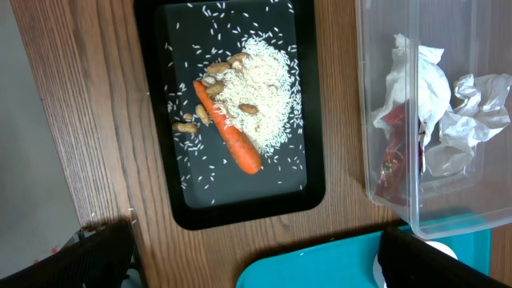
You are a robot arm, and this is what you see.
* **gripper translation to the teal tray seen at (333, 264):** 0.115 m to the right, 0.262 m down and 0.201 m forward
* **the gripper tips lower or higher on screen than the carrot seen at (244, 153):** lower
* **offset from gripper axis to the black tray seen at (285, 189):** 0.039 m to the right and 0.138 m down
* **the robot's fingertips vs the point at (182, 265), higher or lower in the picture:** higher
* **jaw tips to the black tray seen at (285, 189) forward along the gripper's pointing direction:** 0.221 m
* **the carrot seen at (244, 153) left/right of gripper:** left
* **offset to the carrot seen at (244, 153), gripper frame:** 0.015 m to the left, 0.074 m down and 0.205 m forward
